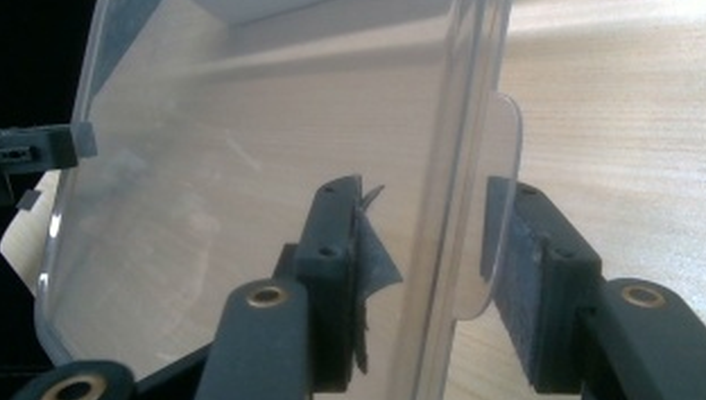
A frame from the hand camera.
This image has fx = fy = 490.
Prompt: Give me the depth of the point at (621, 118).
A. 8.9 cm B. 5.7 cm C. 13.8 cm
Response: C

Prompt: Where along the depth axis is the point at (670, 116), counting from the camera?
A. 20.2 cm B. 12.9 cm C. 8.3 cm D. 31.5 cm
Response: B

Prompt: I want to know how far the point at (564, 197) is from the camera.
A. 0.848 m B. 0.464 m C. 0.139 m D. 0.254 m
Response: C

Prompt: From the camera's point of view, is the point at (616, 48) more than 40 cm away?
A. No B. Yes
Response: A

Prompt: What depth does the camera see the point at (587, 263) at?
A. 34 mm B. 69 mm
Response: B

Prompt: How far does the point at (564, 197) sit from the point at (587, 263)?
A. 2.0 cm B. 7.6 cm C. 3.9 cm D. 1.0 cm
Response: B

